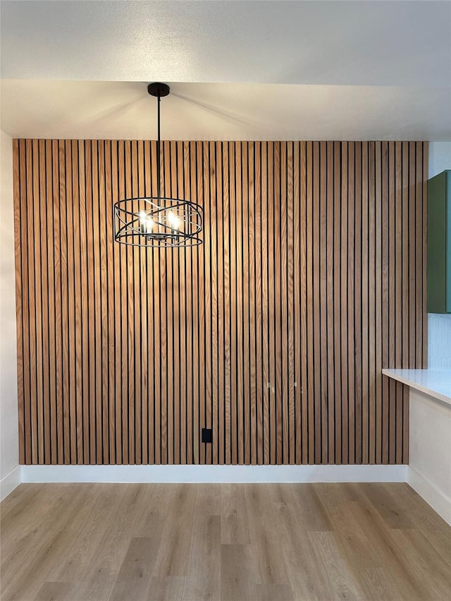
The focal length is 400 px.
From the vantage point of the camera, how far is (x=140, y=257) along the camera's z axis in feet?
11.3

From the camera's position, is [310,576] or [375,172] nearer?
[310,576]

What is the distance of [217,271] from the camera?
136 inches

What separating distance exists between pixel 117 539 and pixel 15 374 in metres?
1.63

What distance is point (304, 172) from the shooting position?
3.46 m

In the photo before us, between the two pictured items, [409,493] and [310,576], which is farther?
[409,493]

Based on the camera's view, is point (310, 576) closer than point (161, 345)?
Yes

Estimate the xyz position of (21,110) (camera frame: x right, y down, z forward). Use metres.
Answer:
(-1.47, -1.36, 2.86)

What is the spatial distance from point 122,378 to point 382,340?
7.52 ft

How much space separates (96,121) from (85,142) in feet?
1.44

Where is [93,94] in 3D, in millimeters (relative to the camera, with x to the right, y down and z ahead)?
(-869, -1354, 2619)

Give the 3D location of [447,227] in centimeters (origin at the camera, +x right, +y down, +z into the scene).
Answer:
(174, -58, 313)

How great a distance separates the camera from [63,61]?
209 centimetres

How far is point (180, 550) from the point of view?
250cm

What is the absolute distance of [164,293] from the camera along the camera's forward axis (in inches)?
136

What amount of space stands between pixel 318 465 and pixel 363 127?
9.24 feet

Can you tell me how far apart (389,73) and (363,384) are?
93.3 inches

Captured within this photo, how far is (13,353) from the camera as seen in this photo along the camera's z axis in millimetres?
3355

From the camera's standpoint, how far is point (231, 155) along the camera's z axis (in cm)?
345

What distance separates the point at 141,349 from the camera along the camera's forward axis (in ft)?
11.3

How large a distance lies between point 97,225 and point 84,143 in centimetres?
71
